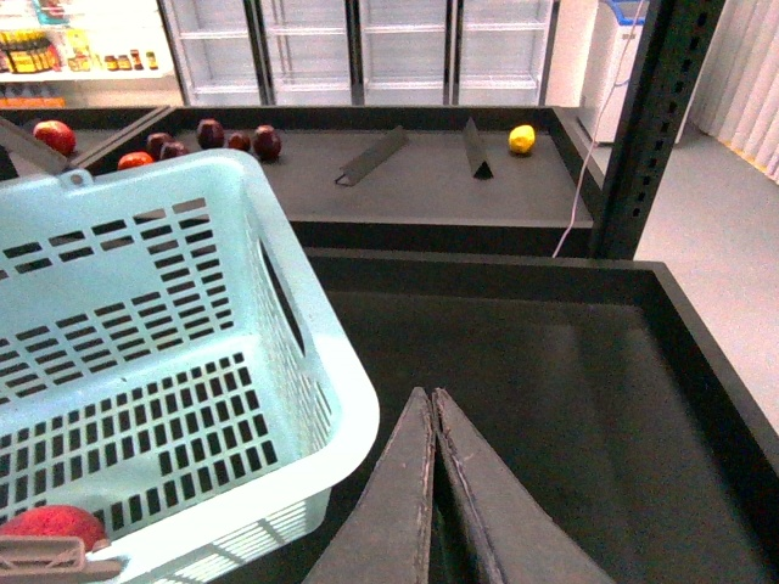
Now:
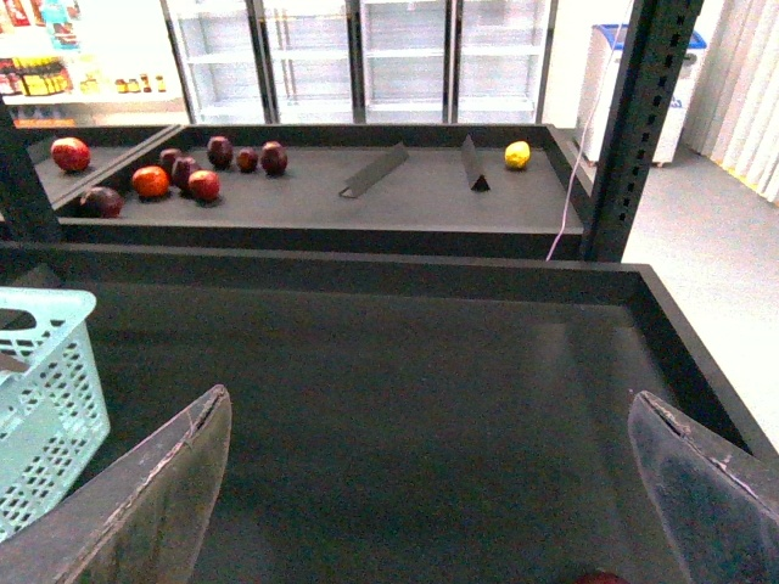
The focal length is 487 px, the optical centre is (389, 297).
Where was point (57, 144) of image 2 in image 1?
[40, 127]
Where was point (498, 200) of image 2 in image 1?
[502, 188]
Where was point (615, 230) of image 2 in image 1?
[628, 226]
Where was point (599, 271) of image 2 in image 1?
[611, 270]
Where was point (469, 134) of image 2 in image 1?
[471, 116]
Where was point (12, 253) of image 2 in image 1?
out of view
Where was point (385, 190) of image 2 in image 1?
[383, 177]
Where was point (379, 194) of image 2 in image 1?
[377, 181]
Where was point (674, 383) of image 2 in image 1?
[690, 393]
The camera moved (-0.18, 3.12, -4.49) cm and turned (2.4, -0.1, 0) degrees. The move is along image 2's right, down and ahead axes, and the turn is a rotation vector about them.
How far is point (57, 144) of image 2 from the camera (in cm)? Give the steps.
Same point in image 1: (40, 127)
Lens distortion: small
Corrected for the turn = (40, 127) rotated by (-2.4, 0.1, 0) degrees = (46, 150)
Parallax in x = 46 - 57 = -11 px
Pixels from centre = 46 - 389 = -343 px
Depth = (focal length × move right - pixels from centre × move ahead) / parallax = (487 × (-0.18) - (-343) × (-4.49)) / (-11) = (-87.66 - 1540.07) / (-11) = -1627.73 / (-11) = 148.0 cm
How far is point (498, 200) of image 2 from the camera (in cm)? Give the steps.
Same point in image 1: (502, 188)
Lens distortion: small
Corrected for the turn = (502, 188) rotated by (-2.4, 0.1, 0) degrees = (502, 209)
Parallax in y = 209 - 200 = 9 px, too small to triangulate
Estimated depth ≈ 119.6 cm
